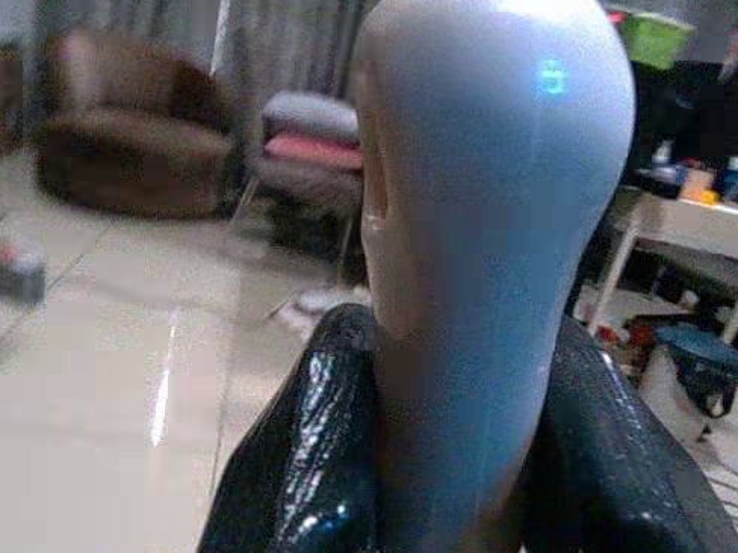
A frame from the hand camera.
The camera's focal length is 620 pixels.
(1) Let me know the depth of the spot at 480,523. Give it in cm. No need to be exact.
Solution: Around 7 centimeters.
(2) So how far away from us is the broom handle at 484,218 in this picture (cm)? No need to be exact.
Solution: Around 6 centimeters.
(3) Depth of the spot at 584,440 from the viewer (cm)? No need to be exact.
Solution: Around 6 centimeters.
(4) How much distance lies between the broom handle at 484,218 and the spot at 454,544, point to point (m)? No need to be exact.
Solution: Around 0.04 meters.
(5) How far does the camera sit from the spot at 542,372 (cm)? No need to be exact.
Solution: Around 6 centimeters.
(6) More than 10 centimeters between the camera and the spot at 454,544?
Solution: No.
